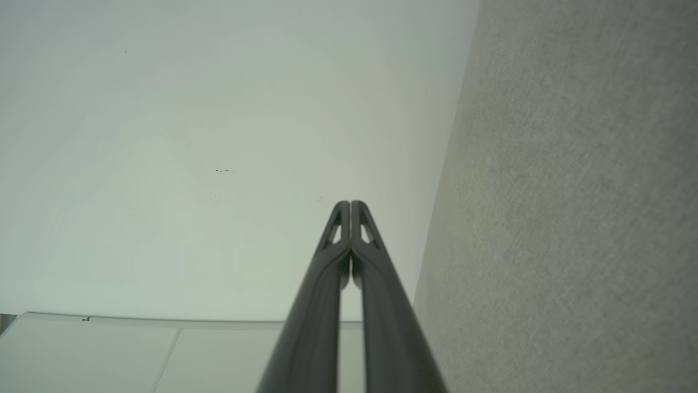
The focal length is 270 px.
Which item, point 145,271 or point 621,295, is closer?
point 621,295

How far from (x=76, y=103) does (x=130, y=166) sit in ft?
0.586

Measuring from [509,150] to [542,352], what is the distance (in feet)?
0.514

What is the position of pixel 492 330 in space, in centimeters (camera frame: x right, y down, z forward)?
(13.9, 13.0, 24.7)

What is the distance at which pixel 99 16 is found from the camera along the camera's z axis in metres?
0.497

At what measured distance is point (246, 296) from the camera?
94.4 cm

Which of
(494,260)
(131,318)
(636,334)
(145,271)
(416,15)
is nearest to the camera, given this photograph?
(636,334)

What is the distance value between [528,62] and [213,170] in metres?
0.680

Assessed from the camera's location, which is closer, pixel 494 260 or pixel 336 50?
pixel 494 260

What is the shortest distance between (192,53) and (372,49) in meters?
0.368

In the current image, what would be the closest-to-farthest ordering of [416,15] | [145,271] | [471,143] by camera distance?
1. [471,143]
2. [416,15]
3. [145,271]

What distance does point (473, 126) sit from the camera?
28.9 cm

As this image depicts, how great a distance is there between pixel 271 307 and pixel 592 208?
3.339 ft

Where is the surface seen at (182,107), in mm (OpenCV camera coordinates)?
(-372, -196, 594)

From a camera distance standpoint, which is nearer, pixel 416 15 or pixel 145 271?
pixel 416 15

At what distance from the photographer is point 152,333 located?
921mm

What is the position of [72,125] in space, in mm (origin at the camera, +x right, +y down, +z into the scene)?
(-672, -168, 619)

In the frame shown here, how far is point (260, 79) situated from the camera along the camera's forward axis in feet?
1.831

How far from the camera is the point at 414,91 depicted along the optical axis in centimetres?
56.2

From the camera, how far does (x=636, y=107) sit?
0.122m

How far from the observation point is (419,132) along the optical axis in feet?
1.998

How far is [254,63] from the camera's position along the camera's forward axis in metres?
0.541

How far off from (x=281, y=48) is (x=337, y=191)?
1.152 feet
